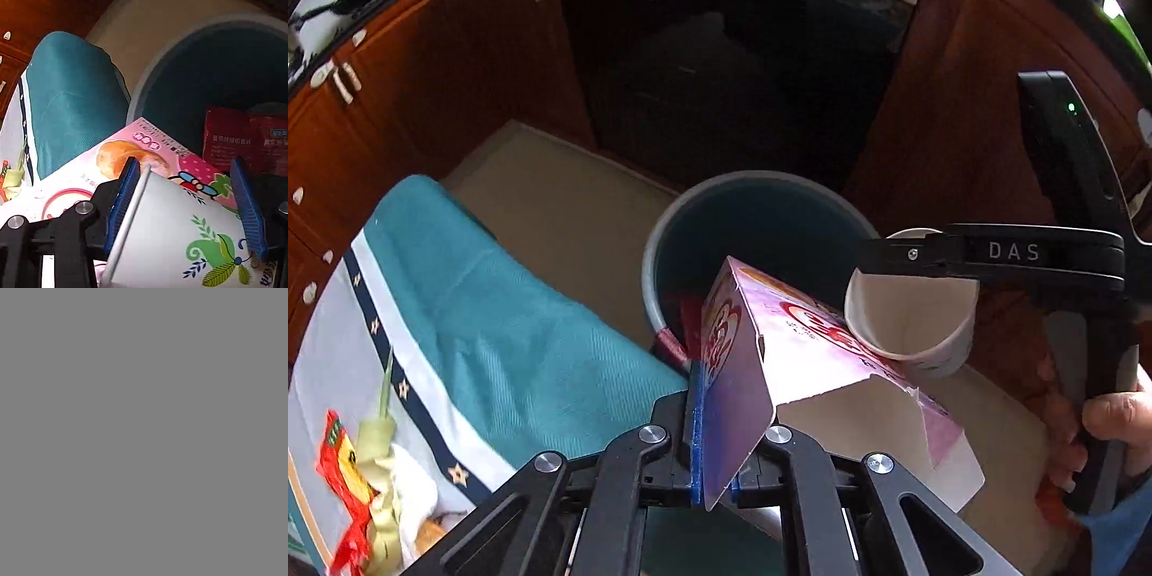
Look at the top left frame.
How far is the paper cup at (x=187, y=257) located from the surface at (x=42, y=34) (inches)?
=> 50.3 inches
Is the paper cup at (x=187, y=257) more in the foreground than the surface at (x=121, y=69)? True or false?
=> True
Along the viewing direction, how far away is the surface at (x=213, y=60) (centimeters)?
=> 29.2 centimeters
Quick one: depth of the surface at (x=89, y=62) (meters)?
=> 0.456 meters
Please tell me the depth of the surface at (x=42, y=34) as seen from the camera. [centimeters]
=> 107.2 centimeters
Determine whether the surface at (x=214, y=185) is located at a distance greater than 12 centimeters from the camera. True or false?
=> True
